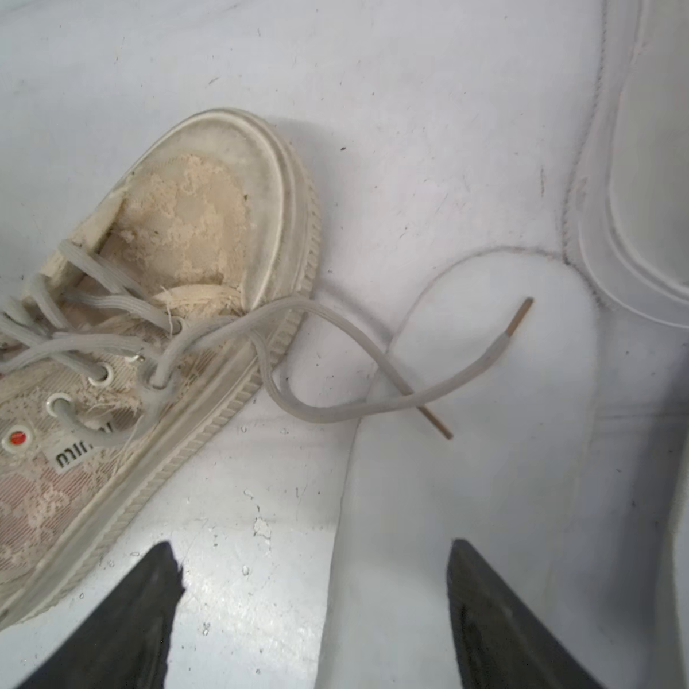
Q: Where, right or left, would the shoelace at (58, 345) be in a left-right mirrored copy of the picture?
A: Right
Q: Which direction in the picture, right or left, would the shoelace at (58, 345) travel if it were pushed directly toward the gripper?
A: Right
